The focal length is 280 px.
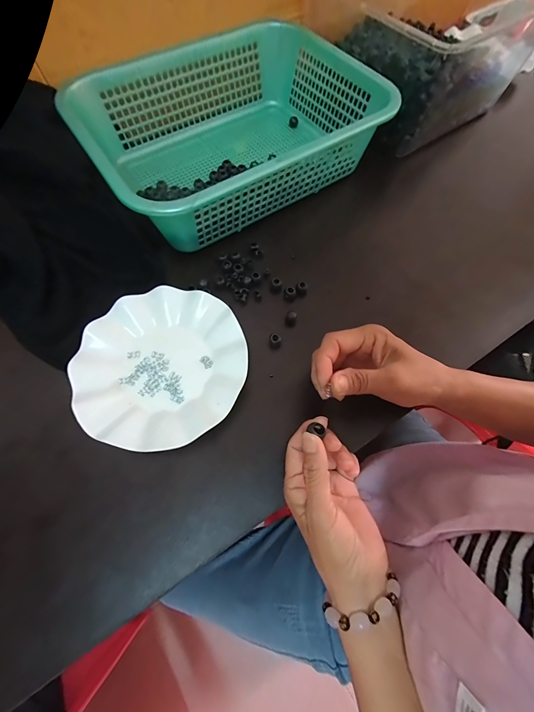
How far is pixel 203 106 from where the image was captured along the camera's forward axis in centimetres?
47.2

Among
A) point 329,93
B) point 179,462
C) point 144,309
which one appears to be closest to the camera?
point 179,462

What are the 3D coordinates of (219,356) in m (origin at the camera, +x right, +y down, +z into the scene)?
(-0.055, 0.000, 0.329)

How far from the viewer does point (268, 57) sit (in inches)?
18.32

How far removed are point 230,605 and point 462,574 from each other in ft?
1.208

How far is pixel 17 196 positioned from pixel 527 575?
1.713 ft

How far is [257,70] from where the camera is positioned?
477mm

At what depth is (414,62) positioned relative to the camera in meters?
0.388

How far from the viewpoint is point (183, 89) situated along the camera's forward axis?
0.442 metres

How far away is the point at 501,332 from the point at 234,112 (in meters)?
0.550

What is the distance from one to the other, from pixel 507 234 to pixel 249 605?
2.171 ft

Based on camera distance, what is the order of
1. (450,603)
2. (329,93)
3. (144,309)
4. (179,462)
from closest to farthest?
1. (450,603)
2. (179,462)
3. (144,309)
4. (329,93)

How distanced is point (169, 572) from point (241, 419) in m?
0.150

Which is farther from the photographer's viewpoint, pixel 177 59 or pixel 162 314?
pixel 177 59

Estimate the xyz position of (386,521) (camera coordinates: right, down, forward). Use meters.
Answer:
(0.138, 0.190, 0.326)

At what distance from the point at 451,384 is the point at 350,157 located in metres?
0.355

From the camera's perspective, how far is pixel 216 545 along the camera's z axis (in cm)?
26.6

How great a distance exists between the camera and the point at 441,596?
0.666 ft

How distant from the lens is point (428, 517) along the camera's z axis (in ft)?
0.889

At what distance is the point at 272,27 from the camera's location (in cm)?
43.6

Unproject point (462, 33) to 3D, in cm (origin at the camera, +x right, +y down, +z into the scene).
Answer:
(40.8, -67.4, 59.2)

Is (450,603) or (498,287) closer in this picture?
(450,603)

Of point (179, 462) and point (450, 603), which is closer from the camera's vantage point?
point (450, 603)
